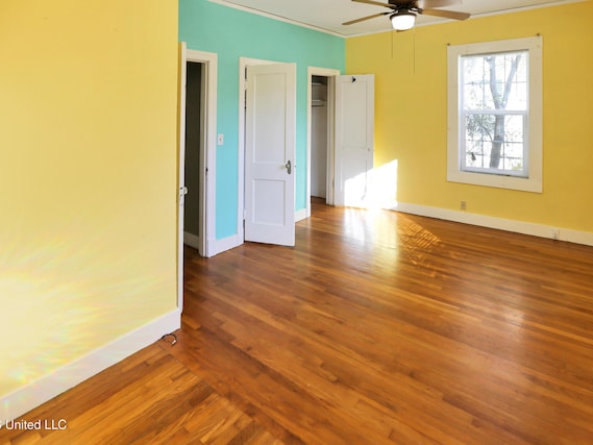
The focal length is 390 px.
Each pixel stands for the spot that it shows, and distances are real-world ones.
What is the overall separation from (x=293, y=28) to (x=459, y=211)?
3471mm

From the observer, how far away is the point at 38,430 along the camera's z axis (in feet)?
6.02

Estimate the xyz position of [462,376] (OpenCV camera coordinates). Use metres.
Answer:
(0.94, 0.87, 2.18)

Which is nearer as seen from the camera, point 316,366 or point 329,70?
point 316,366

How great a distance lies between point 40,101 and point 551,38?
527 cm

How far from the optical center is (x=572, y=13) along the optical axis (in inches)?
173

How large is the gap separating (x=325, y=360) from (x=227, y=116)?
9.86ft

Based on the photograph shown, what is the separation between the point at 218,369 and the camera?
2.28 meters

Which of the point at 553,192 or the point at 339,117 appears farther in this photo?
the point at 339,117

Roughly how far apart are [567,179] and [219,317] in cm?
439

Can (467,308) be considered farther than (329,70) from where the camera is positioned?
No

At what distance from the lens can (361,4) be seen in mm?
4607

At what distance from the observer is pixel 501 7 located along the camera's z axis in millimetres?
4735

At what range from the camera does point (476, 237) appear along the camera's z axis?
4.93 meters

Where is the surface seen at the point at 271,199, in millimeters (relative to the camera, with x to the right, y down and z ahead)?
(-293, -271, 4621)

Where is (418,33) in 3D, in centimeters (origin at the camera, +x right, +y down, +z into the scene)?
(179, -277, 567)

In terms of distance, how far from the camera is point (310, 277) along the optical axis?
365 cm

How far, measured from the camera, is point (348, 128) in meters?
6.51

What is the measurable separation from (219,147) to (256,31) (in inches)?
60.1

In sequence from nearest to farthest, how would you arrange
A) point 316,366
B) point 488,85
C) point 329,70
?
point 316,366 < point 488,85 < point 329,70

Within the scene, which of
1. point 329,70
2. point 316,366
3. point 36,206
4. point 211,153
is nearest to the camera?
point 36,206

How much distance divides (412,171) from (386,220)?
3.10 feet

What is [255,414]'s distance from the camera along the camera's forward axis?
192 cm
